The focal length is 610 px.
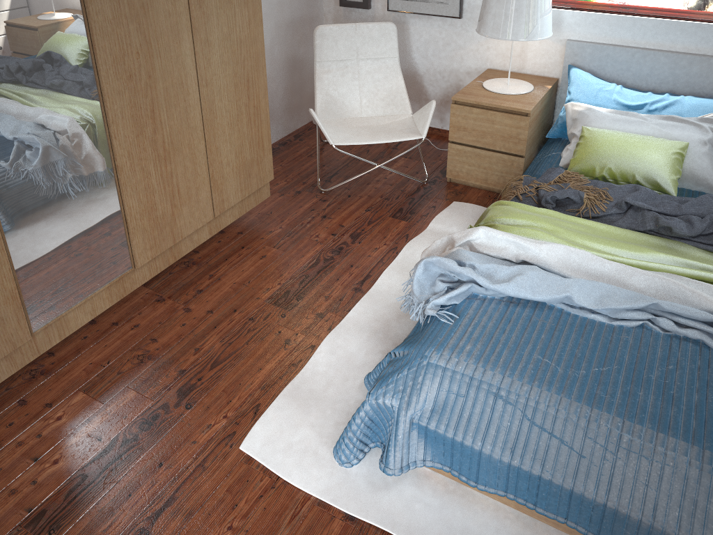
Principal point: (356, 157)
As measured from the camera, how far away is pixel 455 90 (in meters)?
3.93

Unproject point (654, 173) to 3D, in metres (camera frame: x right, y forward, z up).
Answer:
(1.30, 2.66, -0.07)

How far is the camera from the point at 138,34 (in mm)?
2119

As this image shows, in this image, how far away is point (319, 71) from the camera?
3.61 metres

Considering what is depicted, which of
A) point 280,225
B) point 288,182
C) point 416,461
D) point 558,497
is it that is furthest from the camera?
point 288,182

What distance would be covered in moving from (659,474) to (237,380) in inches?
51.9

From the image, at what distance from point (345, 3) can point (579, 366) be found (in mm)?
2901

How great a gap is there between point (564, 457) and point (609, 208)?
1.15m

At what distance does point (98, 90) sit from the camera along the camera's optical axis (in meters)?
2.03

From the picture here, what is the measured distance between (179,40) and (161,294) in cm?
107

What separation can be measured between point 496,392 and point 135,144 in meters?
1.48

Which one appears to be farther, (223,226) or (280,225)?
(280,225)

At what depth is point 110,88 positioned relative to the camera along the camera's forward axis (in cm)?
206

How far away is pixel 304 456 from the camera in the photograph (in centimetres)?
183

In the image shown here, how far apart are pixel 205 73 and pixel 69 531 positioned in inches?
62.2

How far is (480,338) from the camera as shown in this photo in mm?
1876

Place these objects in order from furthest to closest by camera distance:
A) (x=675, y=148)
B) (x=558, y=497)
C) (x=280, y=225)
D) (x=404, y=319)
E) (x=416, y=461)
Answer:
(x=280, y=225) → (x=675, y=148) → (x=404, y=319) → (x=416, y=461) → (x=558, y=497)

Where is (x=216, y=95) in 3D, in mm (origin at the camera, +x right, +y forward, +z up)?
(-583, 2536, 259)

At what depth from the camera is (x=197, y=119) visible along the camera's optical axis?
2.46 metres

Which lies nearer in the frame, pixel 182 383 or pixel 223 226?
pixel 182 383

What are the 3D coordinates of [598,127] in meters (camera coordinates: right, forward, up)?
(1.18, 2.97, 0.15)

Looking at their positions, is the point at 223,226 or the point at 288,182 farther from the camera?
the point at 288,182

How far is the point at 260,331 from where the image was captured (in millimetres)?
2353
